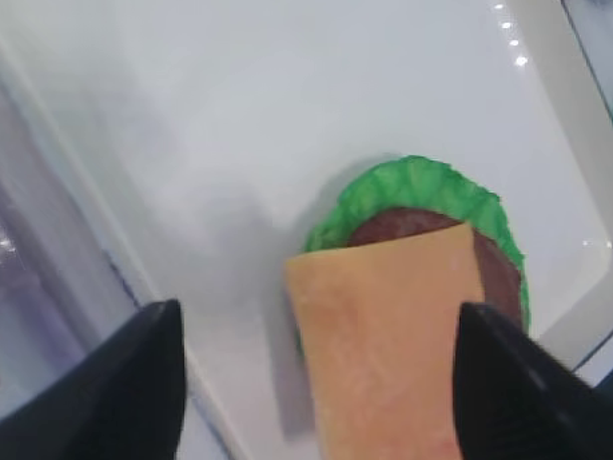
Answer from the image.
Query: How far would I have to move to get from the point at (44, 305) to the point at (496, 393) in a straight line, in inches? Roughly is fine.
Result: approximately 7 inches
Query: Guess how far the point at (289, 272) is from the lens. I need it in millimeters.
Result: approximately 225 millimeters
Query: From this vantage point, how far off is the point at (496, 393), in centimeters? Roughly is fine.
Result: approximately 10 centimeters
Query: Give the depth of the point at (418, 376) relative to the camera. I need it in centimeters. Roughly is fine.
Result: approximately 24 centimeters
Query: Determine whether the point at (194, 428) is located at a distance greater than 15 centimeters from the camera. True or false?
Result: true
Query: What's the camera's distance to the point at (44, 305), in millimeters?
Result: approximately 236 millimeters
